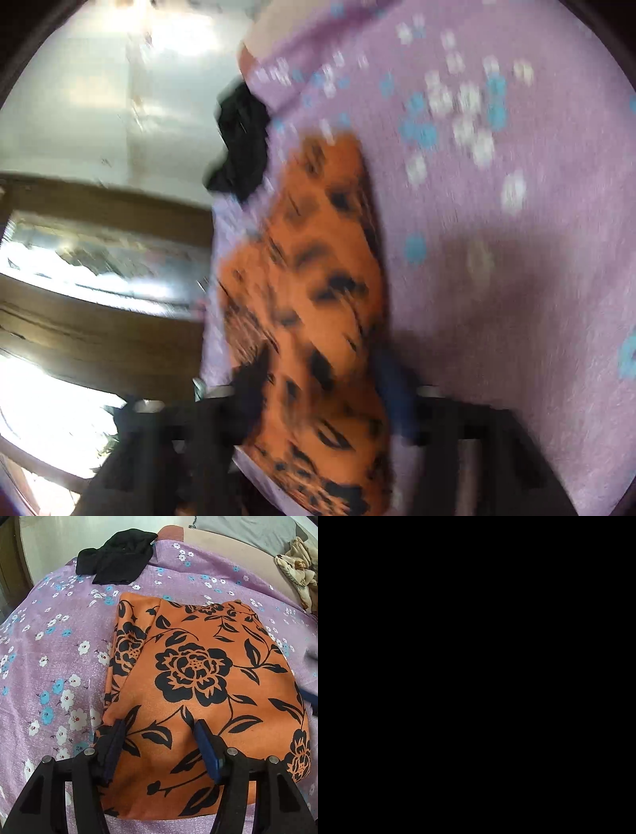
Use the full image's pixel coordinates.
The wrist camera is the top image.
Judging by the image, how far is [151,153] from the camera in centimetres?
77.7

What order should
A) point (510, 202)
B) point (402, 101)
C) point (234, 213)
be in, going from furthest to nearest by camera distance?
point (234, 213), point (402, 101), point (510, 202)

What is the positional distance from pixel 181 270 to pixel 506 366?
127.4 centimetres

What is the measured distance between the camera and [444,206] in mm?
122

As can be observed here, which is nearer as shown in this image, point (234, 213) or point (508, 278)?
point (508, 278)

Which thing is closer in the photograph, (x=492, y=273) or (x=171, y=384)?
(x=492, y=273)

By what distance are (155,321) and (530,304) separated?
4.167 ft

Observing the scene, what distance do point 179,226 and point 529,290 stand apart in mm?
1290

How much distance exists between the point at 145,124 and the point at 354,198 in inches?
40.21

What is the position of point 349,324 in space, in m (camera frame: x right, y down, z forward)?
(0.013, 0.024, 0.130)

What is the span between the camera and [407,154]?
0.145 metres

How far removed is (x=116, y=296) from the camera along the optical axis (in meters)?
0.866

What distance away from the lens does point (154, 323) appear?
955 mm

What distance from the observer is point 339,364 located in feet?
0.407

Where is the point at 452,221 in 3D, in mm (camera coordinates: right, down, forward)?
(69, -31, 118)

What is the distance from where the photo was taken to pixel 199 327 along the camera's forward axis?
108.4cm

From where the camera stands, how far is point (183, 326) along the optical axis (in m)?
1.041

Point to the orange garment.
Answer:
[318,286]
